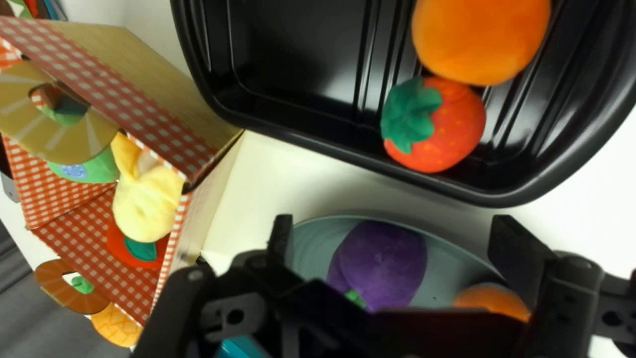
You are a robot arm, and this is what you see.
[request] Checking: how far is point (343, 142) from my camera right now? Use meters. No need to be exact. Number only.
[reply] 0.24
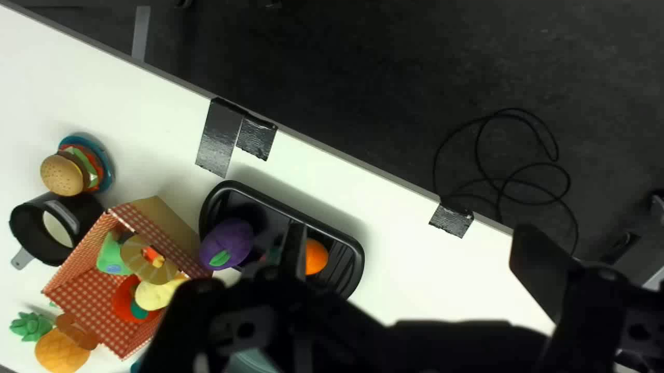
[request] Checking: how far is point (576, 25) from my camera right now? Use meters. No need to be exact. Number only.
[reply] 1.05
